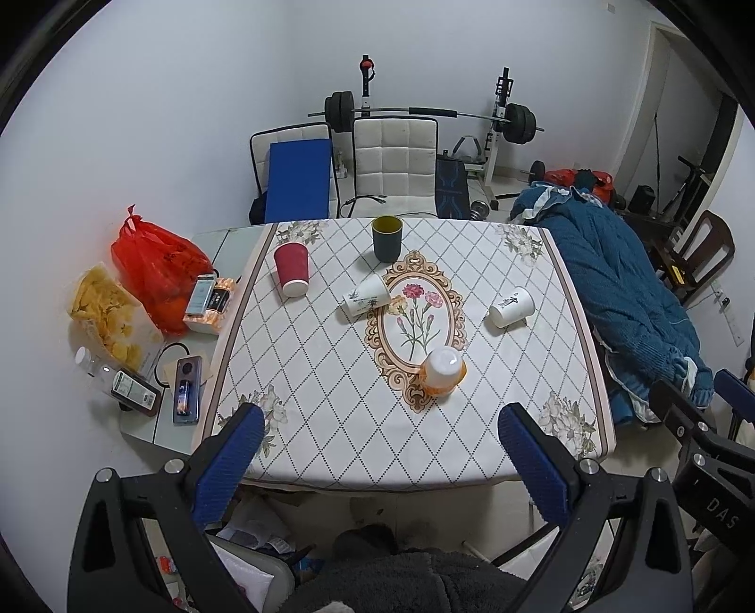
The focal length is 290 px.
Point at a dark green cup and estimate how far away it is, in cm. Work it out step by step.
Pixel: (386, 228)
Endpoints: (387, 216), (387, 262)
Size in pixels = 262 − 216 = 46 px
True size ≈ 11.4 cm
Distance from the camera = focal length × true size / size in pixels = 290 × 11.4 / 46 = 71.9 cm
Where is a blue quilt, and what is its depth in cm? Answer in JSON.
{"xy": [607, 282], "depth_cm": 110.4}
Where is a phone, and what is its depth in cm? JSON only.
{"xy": [189, 367], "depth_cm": 55.8}
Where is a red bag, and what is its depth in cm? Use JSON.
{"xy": [158, 264], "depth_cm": 53.6}
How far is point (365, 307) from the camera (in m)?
0.605
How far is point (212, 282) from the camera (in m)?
0.609
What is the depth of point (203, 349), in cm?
59.7
